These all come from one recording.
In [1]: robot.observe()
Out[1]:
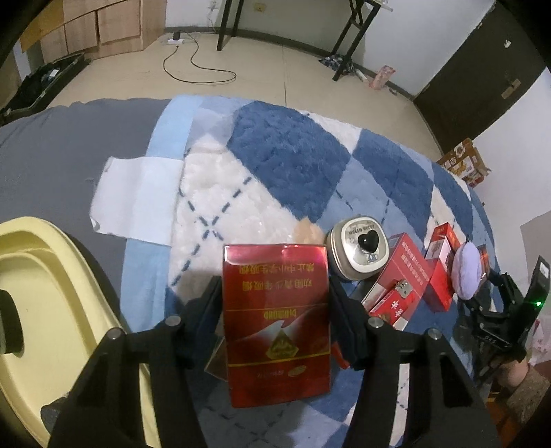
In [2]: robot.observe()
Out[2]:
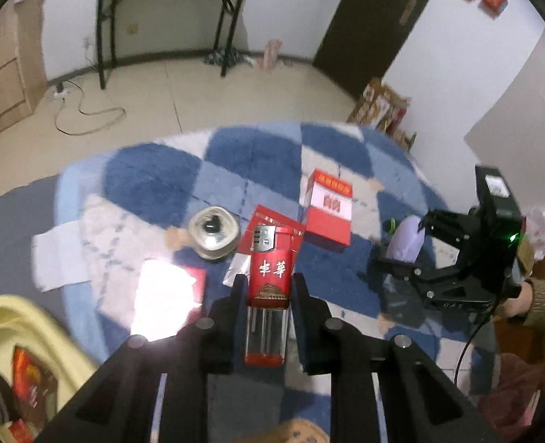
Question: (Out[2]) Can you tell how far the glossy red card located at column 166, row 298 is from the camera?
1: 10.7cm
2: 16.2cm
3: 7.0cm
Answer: 2

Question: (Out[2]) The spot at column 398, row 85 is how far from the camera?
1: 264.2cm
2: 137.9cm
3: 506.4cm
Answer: 2

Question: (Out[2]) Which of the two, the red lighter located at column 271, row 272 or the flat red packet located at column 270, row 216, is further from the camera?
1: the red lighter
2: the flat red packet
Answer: 2

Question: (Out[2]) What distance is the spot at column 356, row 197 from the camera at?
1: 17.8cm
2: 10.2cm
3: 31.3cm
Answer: 3

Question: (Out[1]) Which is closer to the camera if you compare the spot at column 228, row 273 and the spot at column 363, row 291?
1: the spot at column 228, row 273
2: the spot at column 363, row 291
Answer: 1

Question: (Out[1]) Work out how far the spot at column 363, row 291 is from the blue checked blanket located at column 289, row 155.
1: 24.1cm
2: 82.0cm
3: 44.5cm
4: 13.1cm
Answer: 4

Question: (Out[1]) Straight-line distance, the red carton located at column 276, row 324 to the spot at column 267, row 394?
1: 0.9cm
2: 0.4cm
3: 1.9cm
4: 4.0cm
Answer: 4

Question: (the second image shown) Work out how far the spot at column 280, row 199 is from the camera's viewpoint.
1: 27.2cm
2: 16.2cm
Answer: 1

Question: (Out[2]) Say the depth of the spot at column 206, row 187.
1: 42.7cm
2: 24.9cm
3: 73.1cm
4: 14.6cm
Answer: 2

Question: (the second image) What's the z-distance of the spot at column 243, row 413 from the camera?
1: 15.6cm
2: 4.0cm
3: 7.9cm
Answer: 1

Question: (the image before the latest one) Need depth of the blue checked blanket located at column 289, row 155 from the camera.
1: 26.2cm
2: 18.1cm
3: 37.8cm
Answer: 2

